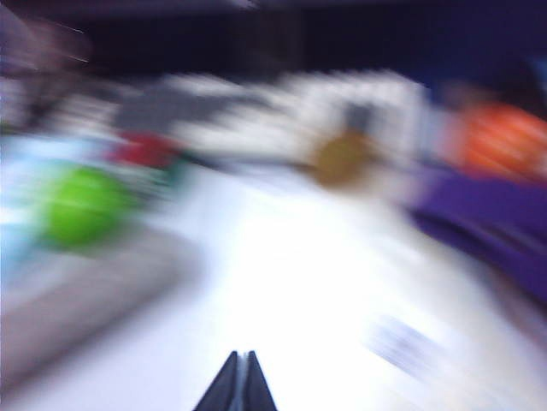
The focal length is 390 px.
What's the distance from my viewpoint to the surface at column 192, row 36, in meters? 0.540 m
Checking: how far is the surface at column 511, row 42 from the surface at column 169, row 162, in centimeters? 41.6 cm
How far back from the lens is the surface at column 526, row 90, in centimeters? 36.8 cm
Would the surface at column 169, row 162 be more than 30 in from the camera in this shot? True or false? false
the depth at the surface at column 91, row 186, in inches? 12.8 in
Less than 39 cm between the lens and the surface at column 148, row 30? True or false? false
